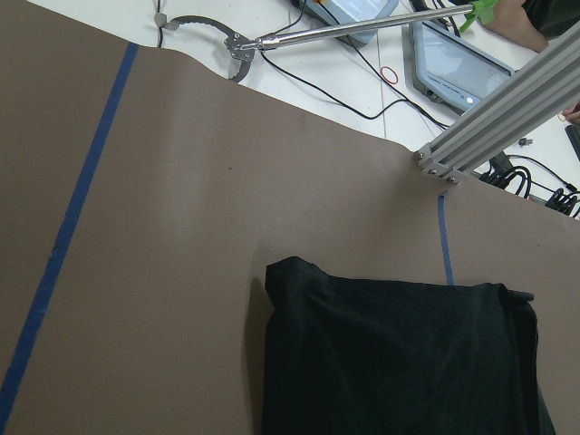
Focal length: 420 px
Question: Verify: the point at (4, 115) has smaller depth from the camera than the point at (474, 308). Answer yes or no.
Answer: yes

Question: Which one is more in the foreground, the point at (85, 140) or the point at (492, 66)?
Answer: the point at (85, 140)

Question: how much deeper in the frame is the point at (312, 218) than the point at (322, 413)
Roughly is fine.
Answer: 96 millimeters

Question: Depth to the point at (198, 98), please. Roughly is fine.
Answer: 442 millimeters

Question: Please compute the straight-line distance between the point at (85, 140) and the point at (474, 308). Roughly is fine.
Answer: 443 millimeters

